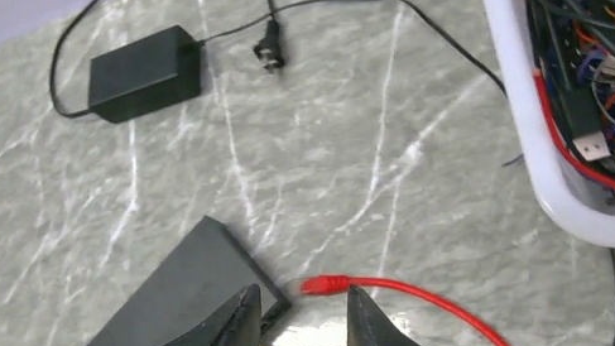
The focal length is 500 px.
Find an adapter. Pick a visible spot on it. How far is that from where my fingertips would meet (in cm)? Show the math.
Where the fingertips would meet: at (300, 300), depth ≈ 14.9 cm
Adapter: at (153, 73), depth ≈ 44.6 cm
Ahead = object depth − fingertip depth = 44.6 − 14.9 = 29.7 cm
Right of the fingertips ≈ -14.4 cm
Down from the fingertips ≈ -16.7 cm
Total distance = √(ahead² + right² + down²) = √(29.7² + (-14.4)² + (-16.7)²) = 37.0 cm
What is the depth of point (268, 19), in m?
0.456
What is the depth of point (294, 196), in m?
0.403
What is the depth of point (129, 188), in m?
0.474
